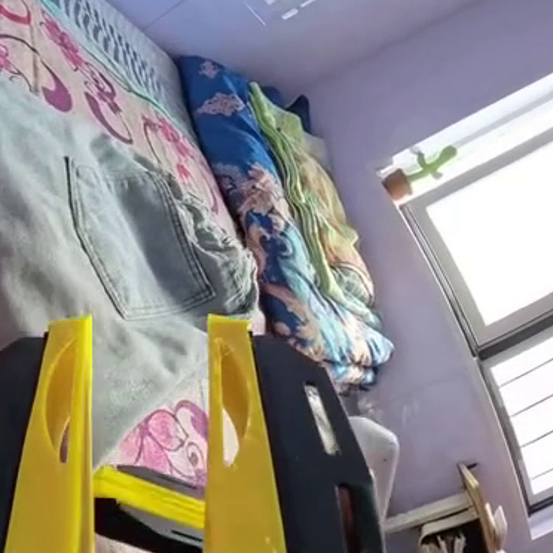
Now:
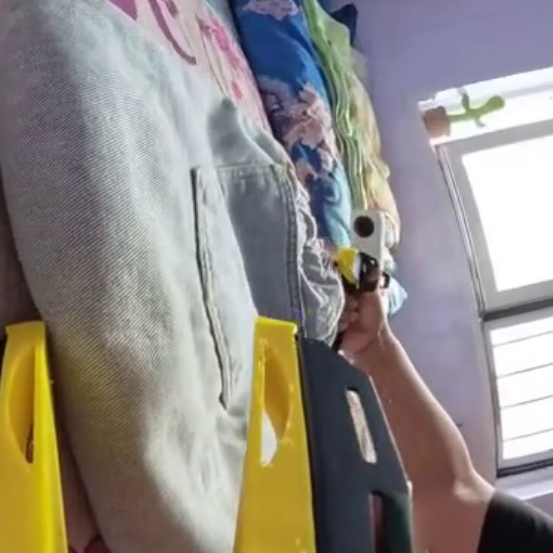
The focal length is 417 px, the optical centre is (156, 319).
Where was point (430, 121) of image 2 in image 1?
[391, 185]
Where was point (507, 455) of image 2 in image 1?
[536, 491]
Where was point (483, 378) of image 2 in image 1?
[492, 416]
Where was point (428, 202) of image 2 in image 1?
[401, 259]
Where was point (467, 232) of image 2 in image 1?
[445, 278]
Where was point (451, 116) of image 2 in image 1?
[409, 176]
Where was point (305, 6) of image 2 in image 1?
[252, 101]
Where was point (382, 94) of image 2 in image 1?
[342, 171]
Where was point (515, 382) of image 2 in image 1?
[529, 417]
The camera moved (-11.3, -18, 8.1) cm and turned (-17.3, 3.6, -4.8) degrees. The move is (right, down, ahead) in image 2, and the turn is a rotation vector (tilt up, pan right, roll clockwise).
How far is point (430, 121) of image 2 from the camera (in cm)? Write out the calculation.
Same point in image 1: (391, 185)
Lens distortion: too large to triangulate
Depth: about 146.0 cm
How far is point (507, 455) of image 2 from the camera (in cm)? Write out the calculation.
Same point in image 1: (536, 491)
Lens distortion: too large to triangulate
Depth: about 145.3 cm
